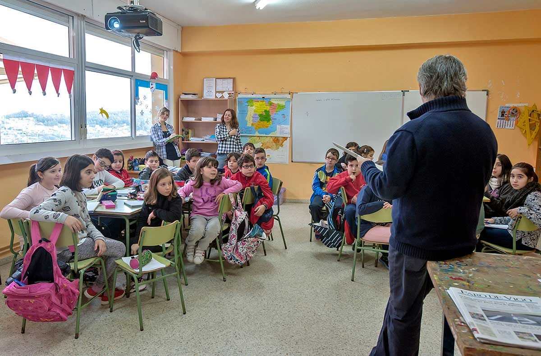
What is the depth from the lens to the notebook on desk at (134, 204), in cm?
313.4
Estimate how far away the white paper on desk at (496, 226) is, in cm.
329.1
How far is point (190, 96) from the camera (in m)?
6.86
